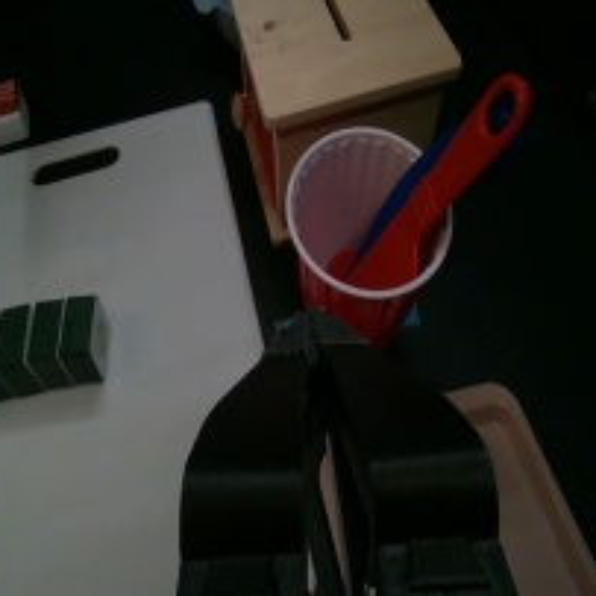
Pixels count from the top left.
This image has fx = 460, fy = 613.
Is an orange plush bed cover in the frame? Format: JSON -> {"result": false}
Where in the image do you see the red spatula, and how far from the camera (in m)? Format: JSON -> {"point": [453, 154], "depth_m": 0.248}
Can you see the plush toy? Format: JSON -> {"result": false}
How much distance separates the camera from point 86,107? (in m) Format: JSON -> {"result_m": 0.477}
